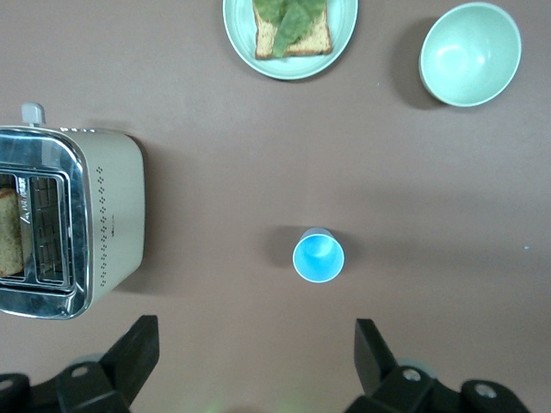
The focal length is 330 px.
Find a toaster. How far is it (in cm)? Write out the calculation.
Position in the image: (73, 180)
Opposite edges: (72, 128), (72, 317)
Size in pixels = 317 - 128 = 189 px
Actual size ≈ 25.0 cm
Depth = focal length × actual size / size in pixels = 330 × 25.0 / 189 = 43.7 cm
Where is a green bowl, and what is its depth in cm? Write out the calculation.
Position in the image: (469, 59)
Opposite edges: (428, 33), (513, 75)
Size in pixels = √((513 - 428)² + (75 - 33)²) = 95 px
Actual size ≈ 13.3 cm
Depth = focal length × actual size / size in pixels = 330 × 13.3 / 95 = 46.2 cm
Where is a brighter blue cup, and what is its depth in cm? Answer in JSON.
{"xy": [318, 254], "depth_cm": 57.8}
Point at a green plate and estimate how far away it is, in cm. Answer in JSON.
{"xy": [239, 25], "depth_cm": 50.8}
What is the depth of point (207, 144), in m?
0.559
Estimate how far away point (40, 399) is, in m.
0.099
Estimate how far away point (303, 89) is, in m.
0.533
